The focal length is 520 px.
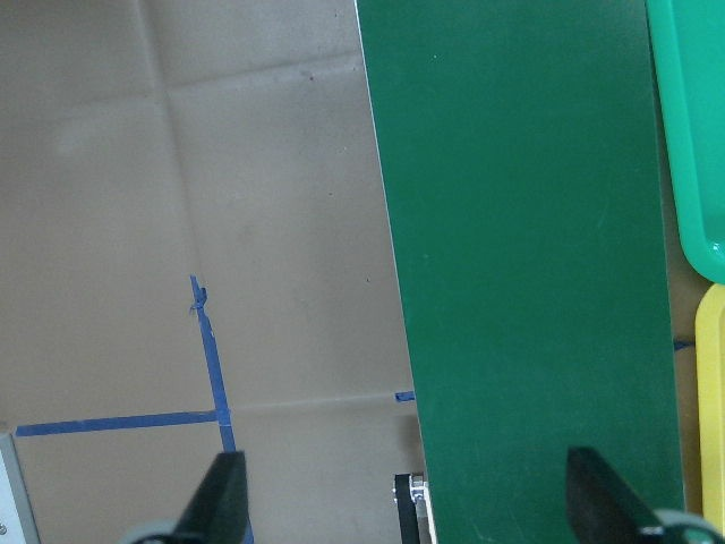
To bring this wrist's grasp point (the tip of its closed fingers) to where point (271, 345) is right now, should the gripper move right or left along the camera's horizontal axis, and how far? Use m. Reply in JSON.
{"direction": "left", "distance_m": 0.085}

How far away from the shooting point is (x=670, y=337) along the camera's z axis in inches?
11.54

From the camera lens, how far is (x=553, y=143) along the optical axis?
11.20 inches

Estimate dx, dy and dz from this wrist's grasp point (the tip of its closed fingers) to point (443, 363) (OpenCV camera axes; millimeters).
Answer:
(33, -4, 152)

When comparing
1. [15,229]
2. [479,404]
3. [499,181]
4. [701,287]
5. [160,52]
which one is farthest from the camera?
[15,229]

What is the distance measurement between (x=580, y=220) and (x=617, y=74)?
0.078 metres

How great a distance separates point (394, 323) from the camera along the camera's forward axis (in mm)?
385

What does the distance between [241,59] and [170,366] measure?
0.239m

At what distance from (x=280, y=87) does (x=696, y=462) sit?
0.393 metres

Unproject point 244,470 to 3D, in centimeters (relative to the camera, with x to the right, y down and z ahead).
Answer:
(-3.4, 5.6, 14.4)

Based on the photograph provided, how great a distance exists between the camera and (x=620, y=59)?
10.78 inches

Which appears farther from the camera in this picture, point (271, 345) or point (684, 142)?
point (271, 345)

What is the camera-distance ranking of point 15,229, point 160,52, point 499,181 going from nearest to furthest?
point 499,181
point 160,52
point 15,229

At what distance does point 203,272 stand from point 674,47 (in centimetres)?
34.6

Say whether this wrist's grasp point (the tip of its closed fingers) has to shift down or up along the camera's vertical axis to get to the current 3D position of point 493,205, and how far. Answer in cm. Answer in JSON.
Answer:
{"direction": "up", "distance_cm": 9.5}

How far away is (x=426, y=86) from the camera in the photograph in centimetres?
28.7

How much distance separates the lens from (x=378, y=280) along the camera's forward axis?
0.381 meters

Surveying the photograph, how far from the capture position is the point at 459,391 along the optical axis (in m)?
0.313

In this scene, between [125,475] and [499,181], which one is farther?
[125,475]

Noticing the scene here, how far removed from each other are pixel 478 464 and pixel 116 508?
0.316m

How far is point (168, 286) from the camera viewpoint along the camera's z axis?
1.320 ft

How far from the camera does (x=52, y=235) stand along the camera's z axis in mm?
408

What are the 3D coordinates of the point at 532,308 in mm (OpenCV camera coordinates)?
(94, 23, 300)

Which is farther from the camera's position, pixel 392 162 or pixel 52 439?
pixel 52 439

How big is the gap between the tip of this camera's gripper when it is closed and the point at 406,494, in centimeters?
22.1

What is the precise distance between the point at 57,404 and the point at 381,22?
0.390 meters

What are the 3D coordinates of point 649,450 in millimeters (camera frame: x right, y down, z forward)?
(164, 106, 305)
